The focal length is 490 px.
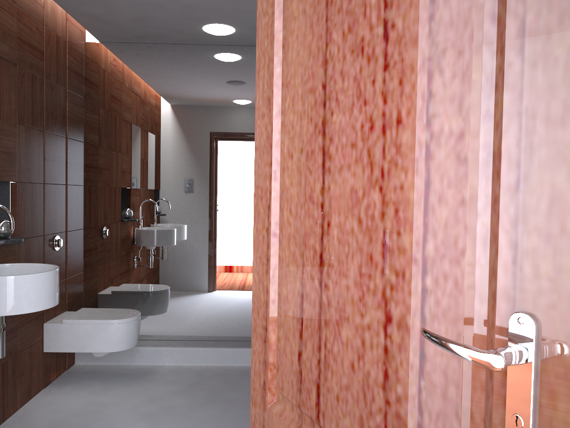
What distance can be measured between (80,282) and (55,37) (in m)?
1.69

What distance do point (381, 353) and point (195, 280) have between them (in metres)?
3.17

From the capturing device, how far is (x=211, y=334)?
12.1ft

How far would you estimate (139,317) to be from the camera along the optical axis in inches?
127

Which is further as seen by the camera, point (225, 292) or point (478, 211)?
point (225, 292)

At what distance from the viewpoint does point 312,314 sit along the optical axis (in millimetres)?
784

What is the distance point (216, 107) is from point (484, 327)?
132 inches

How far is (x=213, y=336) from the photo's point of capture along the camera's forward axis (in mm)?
3696

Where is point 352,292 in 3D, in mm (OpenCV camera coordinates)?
(93, 109, 685)

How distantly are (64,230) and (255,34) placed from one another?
73.0 inches

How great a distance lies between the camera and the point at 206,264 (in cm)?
367

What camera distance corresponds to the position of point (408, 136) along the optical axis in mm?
580

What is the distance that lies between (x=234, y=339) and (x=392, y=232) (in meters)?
3.27

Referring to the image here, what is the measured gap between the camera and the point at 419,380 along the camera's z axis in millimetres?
562

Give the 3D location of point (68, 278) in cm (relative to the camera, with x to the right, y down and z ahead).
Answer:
(-148, 44, 337)

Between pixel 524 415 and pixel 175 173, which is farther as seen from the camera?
pixel 175 173

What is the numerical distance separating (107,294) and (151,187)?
0.86 m

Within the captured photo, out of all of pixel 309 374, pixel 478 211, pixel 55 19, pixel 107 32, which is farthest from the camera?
pixel 107 32

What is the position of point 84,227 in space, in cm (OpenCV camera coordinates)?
(-148, 10, 365)

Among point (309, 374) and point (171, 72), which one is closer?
point (309, 374)

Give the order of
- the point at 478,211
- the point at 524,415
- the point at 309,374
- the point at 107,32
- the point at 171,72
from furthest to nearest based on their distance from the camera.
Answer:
the point at 171,72, the point at 107,32, the point at 309,374, the point at 478,211, the point at 524,415

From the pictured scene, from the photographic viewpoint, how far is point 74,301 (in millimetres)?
3497

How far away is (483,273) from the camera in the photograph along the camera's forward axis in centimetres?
49
